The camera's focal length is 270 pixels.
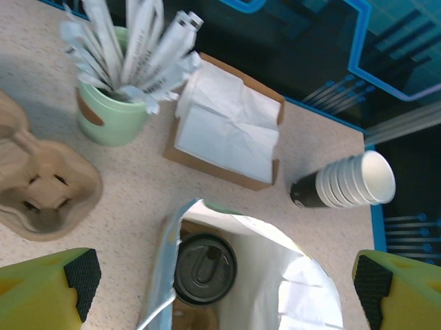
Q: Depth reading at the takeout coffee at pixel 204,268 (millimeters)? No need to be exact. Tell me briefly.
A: Around 327 millimetres.
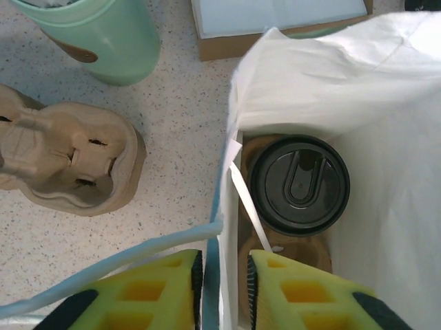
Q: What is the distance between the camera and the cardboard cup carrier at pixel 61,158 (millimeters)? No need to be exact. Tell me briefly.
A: Close to 283 millimetres.
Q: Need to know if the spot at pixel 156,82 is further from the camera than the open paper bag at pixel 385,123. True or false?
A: True
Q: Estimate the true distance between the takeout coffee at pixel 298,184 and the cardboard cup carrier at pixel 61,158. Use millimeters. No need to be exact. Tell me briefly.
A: Roughly 242 millimetres in a straight line.
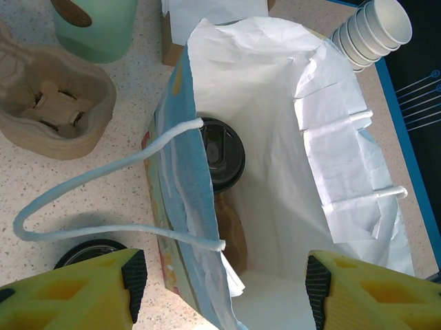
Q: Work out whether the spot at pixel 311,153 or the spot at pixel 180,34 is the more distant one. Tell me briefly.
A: The spot at pixel 180,34 is the more distant one.
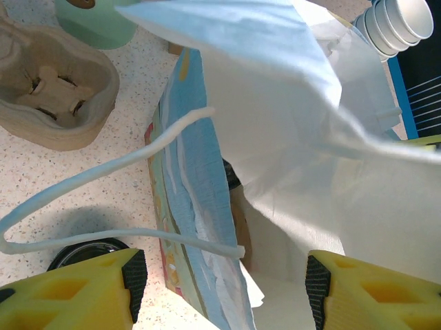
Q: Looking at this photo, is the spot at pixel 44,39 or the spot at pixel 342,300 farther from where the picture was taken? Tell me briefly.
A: The spot at pixel 44,39 sits farther back.
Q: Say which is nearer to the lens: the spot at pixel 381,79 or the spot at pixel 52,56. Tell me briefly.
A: The spot at pixel 381,79 is in front.
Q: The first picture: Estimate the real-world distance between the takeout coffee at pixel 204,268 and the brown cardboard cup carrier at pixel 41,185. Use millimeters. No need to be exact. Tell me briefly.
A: Roughly 229 millimetres.
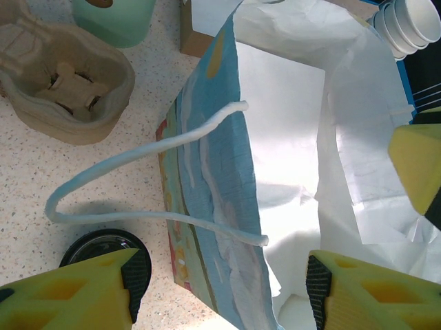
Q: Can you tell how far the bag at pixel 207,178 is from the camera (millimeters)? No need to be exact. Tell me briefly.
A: That's 176 millimetres.
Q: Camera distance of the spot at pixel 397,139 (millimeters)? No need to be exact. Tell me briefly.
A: Looks like 127 millimetres.
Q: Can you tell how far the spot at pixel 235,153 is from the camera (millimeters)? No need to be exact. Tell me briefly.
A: Roughly 134 millimetres.
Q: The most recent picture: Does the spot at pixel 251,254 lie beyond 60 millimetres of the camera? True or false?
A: True
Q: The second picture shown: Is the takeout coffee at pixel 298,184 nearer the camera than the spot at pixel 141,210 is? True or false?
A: True
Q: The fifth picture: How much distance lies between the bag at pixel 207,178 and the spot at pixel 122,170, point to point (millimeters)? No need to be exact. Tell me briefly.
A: Looks like 215 millimetres.
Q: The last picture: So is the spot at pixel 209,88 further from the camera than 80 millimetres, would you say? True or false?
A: True
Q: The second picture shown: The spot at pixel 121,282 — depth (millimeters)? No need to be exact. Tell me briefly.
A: Its depth is about 66 millimetres.
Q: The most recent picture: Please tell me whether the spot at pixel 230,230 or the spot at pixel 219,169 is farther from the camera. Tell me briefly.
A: The spot at pixel 219,169 is further.
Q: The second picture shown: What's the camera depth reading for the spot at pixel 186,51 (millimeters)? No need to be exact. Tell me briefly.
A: About 360 millimetres.
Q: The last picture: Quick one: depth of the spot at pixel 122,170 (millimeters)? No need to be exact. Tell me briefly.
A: Its depth is about 353 millimetres.
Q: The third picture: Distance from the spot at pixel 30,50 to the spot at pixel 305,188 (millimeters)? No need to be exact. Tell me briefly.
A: Just about 314 millimetres.
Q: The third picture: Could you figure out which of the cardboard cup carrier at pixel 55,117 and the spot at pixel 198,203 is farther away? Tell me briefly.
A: The cardboard cup carrier at pixel 55,117 lies farther out.
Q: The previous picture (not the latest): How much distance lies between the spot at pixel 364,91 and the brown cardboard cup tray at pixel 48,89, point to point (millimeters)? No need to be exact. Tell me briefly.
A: My estimate is 309 millimetres.
